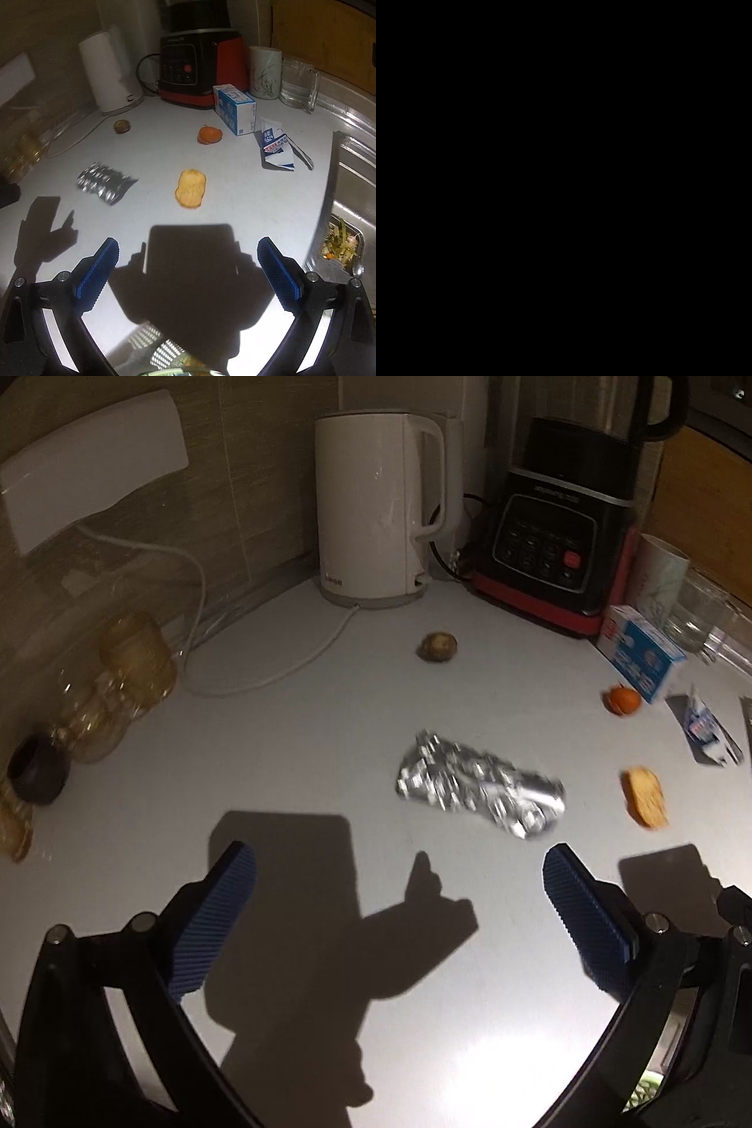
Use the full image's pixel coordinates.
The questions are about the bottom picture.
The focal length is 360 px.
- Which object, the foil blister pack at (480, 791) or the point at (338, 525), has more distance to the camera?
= point at (338, 525)
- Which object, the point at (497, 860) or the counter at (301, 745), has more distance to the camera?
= counter at (301, 745)
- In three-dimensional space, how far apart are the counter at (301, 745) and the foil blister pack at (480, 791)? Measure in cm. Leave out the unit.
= 14.8
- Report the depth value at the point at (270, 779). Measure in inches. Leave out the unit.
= 10.7
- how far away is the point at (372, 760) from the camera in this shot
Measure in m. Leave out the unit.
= 0.280
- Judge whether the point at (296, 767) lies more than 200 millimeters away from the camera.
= yes
